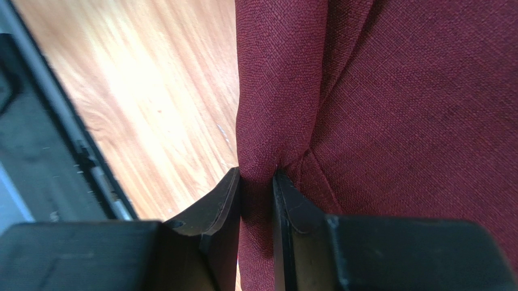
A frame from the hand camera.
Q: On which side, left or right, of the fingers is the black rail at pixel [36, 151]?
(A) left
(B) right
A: (A)
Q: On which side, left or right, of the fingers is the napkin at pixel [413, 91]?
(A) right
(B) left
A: (A)
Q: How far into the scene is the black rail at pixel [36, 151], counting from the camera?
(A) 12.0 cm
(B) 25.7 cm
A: (B)
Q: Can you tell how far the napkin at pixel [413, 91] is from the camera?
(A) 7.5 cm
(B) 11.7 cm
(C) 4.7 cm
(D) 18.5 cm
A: (B)
